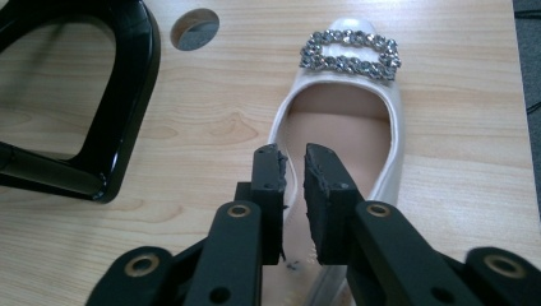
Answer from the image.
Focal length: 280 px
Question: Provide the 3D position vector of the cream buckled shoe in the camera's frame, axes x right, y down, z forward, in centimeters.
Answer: (4.8, -2.7, 19.2)

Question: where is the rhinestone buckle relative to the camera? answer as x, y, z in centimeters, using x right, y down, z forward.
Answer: (6.3, -4.6, 15.7)

